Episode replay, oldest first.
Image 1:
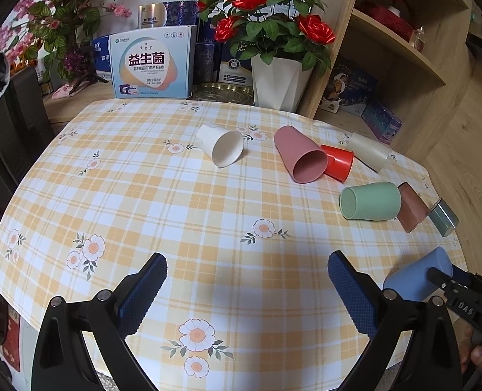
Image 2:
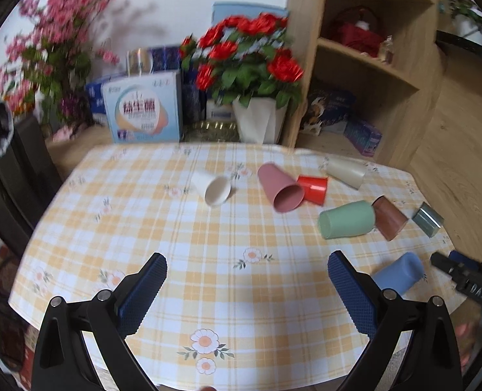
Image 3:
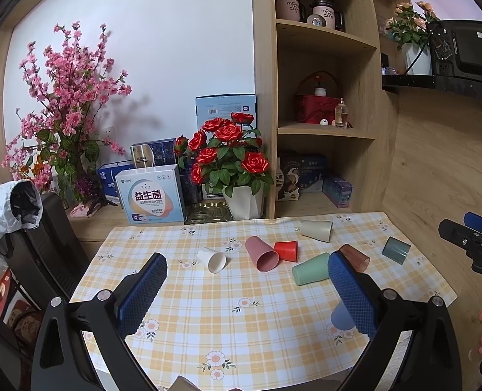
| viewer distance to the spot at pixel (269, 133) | 63.6 centimetres |
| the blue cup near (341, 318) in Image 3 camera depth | 33.0 centimetres |
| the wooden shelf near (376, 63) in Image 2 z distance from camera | 36.3 centimetres |
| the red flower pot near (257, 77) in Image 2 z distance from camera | 39.6 centimetres |
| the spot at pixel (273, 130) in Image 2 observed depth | 55.2 centimetres |
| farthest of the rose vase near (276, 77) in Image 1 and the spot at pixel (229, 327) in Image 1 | the rose vase near (276, 77) in Image 1 |
